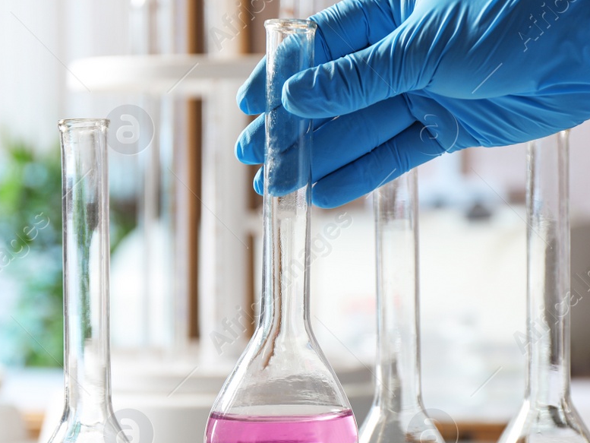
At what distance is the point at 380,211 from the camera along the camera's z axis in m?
0.68

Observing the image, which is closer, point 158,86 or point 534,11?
point 534,11

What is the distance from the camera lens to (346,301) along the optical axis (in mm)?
2503

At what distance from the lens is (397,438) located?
0.67 meters

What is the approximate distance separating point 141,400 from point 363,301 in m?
1.30

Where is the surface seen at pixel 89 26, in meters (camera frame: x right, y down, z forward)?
(-0.75, -0.71, 4.11)

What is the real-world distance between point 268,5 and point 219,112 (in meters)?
1.77

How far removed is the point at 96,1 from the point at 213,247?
9.48 feet

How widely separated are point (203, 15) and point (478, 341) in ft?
3.12

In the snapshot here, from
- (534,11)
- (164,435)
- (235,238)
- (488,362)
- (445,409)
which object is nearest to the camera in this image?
(534,11)

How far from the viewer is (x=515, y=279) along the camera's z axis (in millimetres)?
2339

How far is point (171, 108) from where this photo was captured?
4.98 feet

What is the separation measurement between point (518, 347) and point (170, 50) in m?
1.03

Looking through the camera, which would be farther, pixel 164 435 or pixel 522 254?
pixel 522 254

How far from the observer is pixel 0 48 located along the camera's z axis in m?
4.33

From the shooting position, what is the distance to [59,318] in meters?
4.00

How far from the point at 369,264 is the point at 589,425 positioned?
0.81m

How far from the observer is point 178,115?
1.64 m

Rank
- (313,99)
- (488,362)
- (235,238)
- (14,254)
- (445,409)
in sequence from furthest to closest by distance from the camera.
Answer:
(14,254) → (488,362) → (445,409) → (235,238) → (313,99)

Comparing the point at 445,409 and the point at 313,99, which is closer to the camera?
the point at 313,99

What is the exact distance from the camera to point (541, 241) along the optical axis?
2.26 ft

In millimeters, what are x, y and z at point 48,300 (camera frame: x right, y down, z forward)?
(-902, 289, 4061)

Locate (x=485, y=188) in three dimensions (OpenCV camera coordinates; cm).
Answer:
(52, -9, 306)
